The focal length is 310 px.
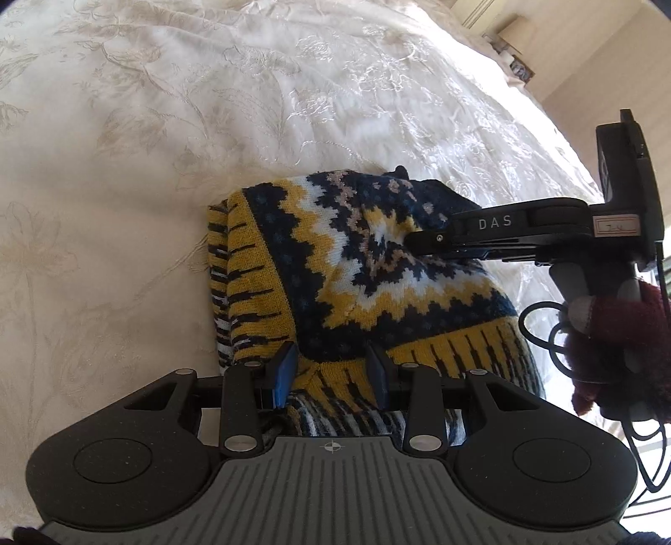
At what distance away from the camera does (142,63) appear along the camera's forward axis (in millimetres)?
196

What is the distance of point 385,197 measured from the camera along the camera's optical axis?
210 mm

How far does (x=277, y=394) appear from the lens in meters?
0.095

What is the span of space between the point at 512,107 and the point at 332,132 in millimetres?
828

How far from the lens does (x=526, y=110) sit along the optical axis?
0.819 meters

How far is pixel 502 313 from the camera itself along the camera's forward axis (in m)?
0.200

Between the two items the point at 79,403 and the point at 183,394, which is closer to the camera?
the point at 183,394

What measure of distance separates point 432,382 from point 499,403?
0.023 m

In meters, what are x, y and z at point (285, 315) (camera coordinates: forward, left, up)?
(0.153, 0.023, -0.017)

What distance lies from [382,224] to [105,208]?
0.171m

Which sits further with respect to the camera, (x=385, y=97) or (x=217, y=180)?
(x=385, y=97)

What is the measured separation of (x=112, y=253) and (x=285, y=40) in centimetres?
35.7

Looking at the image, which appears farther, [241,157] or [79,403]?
[241,157]

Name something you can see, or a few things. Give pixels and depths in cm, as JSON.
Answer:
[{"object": "knitted sweater", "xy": [369, 285], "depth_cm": 17.6}, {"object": "floral bedspread", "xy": [167, 125], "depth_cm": 17.9}]

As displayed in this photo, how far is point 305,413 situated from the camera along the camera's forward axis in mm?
129

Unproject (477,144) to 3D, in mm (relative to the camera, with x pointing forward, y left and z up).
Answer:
(415, -224, 213)

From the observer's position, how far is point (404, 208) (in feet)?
0.693

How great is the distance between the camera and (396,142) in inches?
11.52
